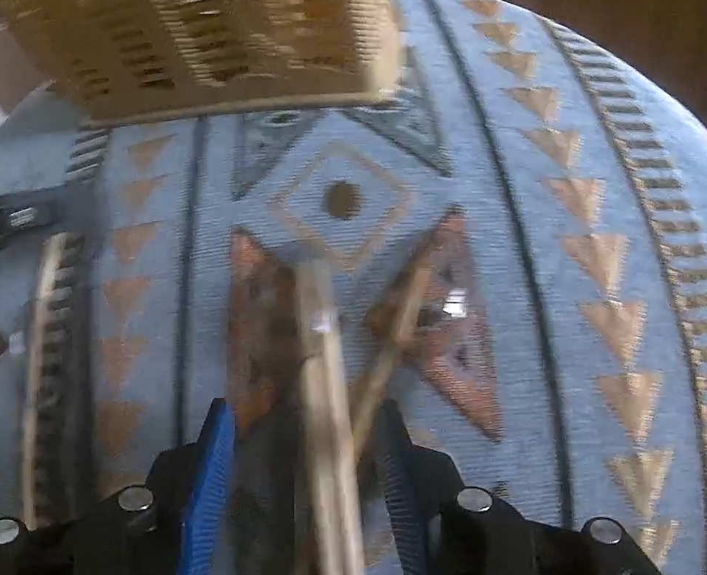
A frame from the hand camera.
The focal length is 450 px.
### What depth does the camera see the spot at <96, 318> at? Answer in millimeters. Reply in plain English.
From the viewpoint of this photo, the spot at <96, 318> is 174 mm away.

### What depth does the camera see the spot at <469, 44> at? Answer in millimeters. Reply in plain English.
From the viewpoint of this photo, the spot at <469, 44> is 205 mm away.

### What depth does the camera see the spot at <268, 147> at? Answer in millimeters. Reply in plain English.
From the viewpoint of this photo, the spot at <268, 147> is 194 mm away.

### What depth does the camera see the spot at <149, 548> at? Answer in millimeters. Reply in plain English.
From the viewpoint of this photo, the spot at <149, 548> is 63 mm away.

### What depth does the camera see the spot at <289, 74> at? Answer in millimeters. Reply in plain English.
From the viewpoint of this photo, the spot at <289, 74> is 185 mm away.

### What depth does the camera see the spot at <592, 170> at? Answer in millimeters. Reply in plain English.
From the viewpoint of this photo, the spot at <592, 170> is 169 mm away.

